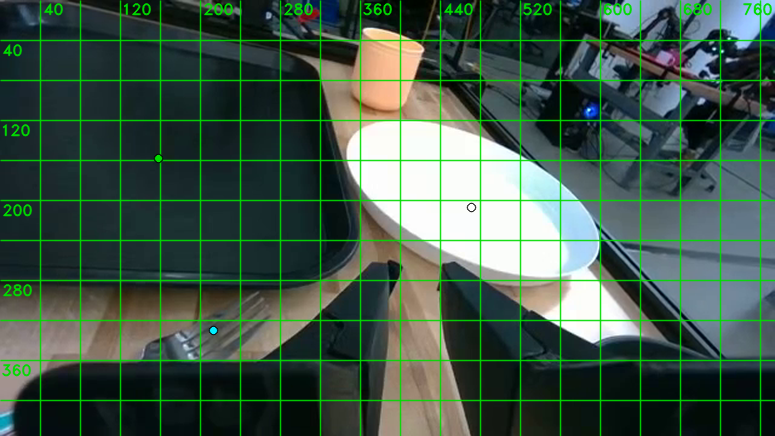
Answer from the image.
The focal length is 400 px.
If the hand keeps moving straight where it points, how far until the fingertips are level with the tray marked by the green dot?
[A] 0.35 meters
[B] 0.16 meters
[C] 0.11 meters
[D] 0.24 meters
D
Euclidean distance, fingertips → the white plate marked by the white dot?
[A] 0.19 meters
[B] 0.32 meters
B
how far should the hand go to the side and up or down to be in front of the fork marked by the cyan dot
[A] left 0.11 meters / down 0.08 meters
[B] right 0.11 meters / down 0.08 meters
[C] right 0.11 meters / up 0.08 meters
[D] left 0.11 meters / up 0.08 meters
A
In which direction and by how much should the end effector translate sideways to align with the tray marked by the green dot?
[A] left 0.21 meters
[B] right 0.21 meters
A
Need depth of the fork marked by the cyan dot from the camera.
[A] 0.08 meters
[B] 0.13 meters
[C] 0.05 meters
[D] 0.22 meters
D
